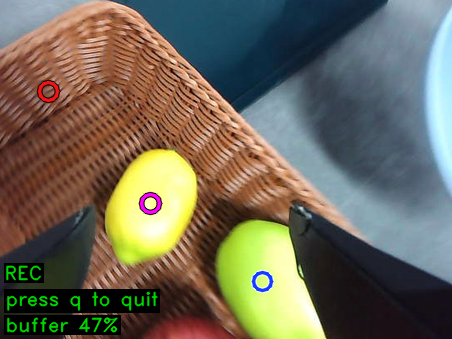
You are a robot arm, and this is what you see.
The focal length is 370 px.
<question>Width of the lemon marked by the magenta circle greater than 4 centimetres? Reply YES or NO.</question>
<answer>YES</answer>
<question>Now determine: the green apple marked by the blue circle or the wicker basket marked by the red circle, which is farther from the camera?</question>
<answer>wicker basket</answer>
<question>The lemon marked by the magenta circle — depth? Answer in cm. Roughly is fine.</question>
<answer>24</answer>
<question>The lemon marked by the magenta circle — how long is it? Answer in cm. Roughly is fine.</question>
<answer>8</answer>
